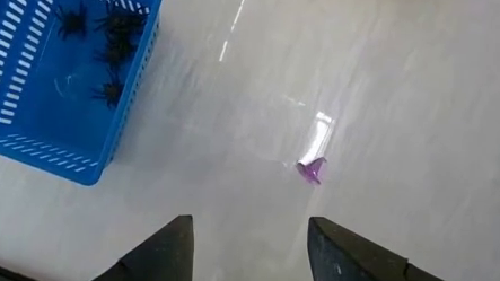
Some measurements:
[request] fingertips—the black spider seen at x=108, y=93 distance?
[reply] 23.2 centimeters
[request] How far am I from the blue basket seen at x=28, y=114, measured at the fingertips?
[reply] 26.7 centimeters
